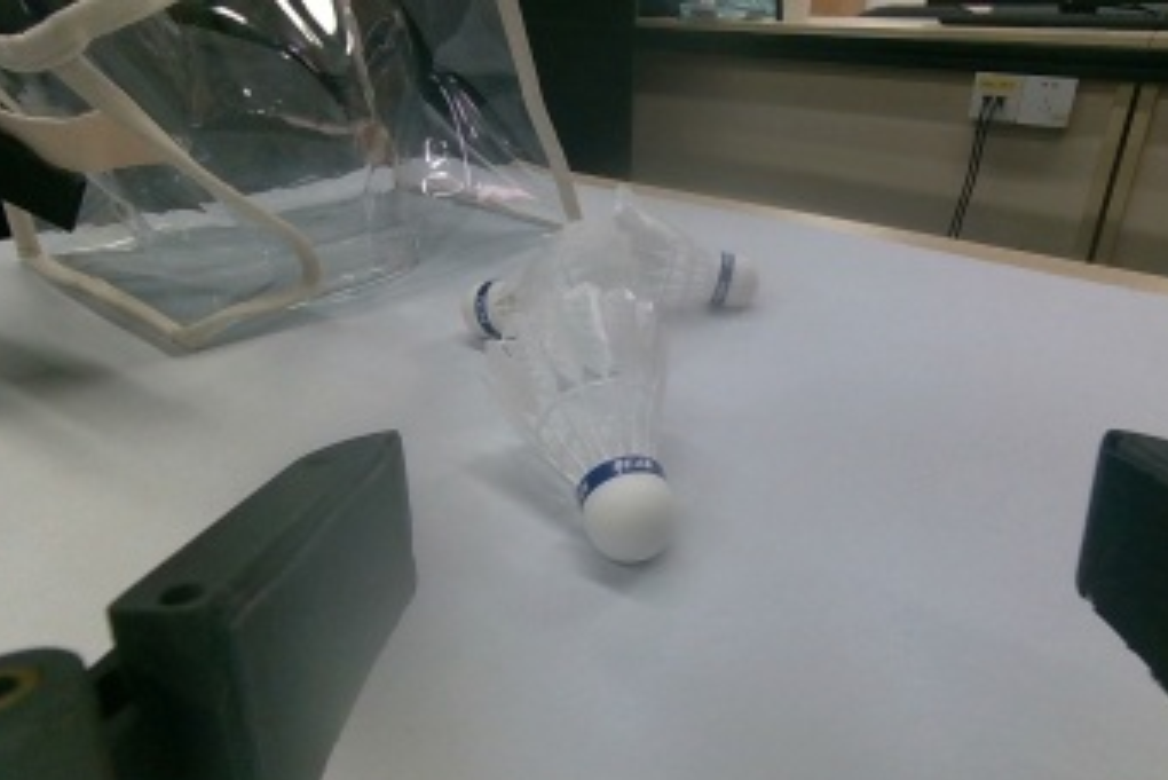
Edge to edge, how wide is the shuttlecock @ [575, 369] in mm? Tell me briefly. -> About 44 mm, judging by the image.
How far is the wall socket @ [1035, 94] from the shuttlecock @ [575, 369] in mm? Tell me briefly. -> Roughly 1422 mm in a straight line.
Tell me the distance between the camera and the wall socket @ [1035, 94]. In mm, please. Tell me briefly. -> I'd estimate 1342 mm.
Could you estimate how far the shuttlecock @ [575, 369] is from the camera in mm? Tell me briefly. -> 222 mm, roughly.
